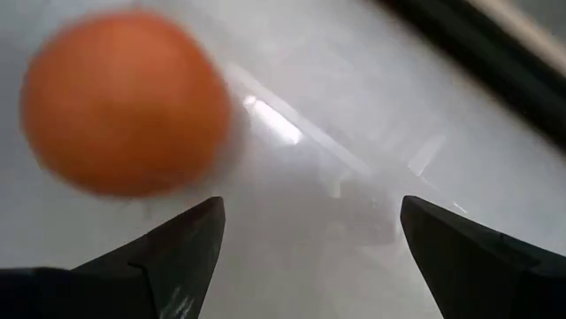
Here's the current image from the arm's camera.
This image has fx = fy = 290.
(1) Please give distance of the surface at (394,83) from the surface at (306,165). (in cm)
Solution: That's roughly 7 centimeters.
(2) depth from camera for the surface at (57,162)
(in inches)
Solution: Approximately 4 inches.
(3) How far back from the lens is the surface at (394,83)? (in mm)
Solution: The depth is 161 millimeters.
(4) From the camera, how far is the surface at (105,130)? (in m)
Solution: Approximately 0.10 meters.
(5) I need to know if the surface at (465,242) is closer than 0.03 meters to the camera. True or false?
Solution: false
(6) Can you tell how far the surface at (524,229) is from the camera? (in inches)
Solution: 6 inches, roughly.
